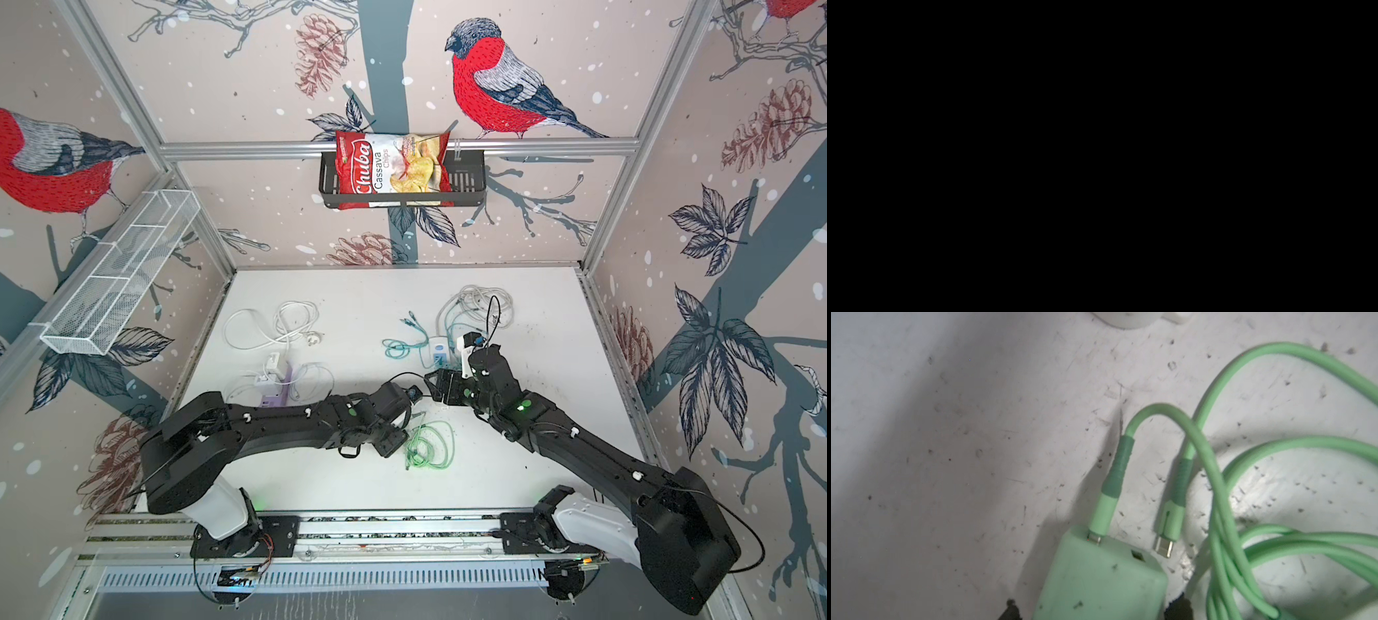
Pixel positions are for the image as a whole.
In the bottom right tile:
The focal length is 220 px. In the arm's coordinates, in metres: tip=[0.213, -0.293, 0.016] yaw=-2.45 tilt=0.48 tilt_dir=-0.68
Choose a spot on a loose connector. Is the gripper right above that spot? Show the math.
Loose connector: pixel (1163, 545)
Where the gripper would land: (1088, 616)
Gap right in the image ≈ 0.033 m
Gap up in the image ≈ 0.027 m
Image right, in the arm's axes = (cos(yaw), sin(yaw)) = (cos(-2.45), sin(-2.45)) = (-0.770, -0.638)
Image up, in the arm's axes = (-sin(yaw), cos(yaw)) = (0.638, -0.770)
Move = gap right * image right + gap up * image up = 0.033 * (-0.770, -0.638) + 0.027 * (0.638, -0.770) = (-0.008, -0.042) m
Goal = tip + move = (0.213, -0.293) + (-0.008, -0.042) = (0.205, -0.335) m
Distance to move = sqrt((-0.008)^2 + (-0.042)^2) = 0.043 m
Lined up (within 0.02 m)? 0.043 >= 0.02, so no
